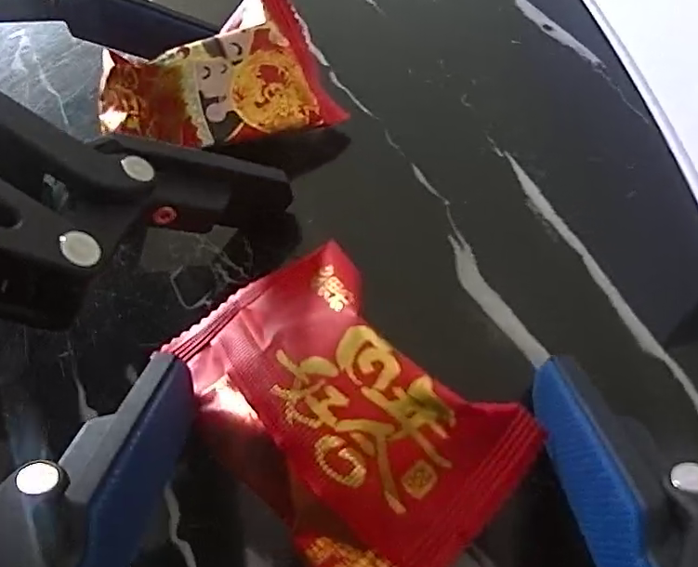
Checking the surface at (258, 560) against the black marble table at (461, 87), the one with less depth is the surface at (258, 560).
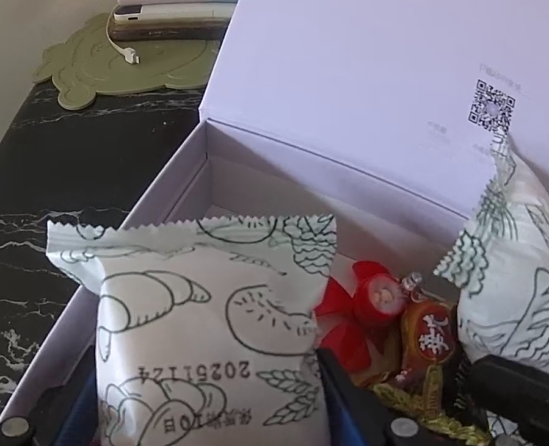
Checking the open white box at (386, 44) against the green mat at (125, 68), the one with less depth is the open white box.
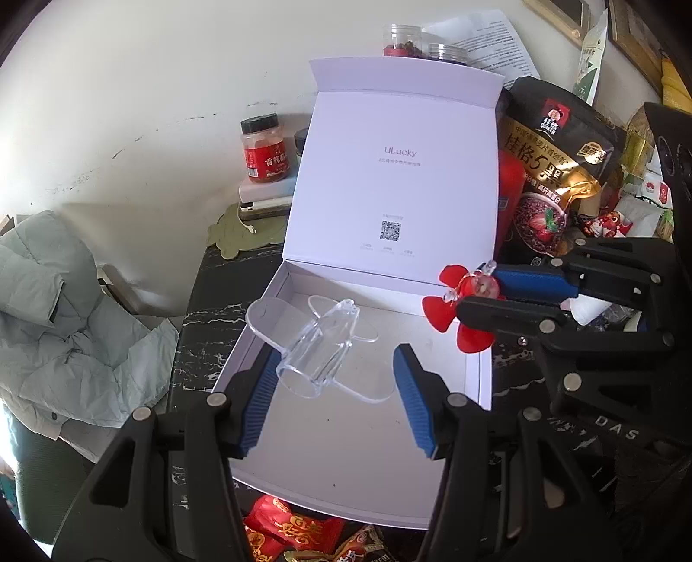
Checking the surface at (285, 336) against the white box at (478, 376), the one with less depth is the surface at (285, 336).
